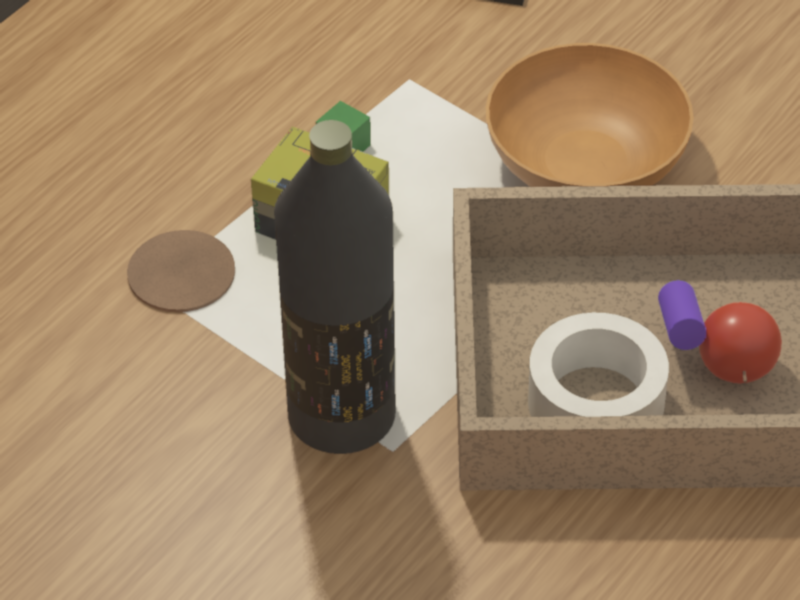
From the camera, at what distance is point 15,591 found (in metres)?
1.84

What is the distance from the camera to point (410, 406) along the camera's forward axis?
6.428 ft

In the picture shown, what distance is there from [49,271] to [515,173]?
1.337ft

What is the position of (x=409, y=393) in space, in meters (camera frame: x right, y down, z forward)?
(0.008, 0.076, 1.968)

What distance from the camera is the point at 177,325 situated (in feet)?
6.63

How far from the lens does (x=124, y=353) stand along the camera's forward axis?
2.00m

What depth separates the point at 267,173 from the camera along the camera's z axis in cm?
204.5

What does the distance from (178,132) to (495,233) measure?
1.062 feet

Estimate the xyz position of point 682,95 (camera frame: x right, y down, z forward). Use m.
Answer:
(0.248, -0.179, 2.119)

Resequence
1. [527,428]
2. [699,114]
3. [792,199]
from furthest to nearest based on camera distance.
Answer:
[699,114] > [792,199] > [527,428]

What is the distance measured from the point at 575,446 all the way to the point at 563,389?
0.197ft

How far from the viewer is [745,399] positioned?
1958 millimetres

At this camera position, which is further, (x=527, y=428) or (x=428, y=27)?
(x=428, y=27)

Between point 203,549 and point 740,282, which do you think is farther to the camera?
point 740,282

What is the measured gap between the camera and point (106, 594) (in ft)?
6.03

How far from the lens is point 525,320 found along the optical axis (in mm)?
2016

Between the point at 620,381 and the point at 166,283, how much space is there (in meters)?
0.39
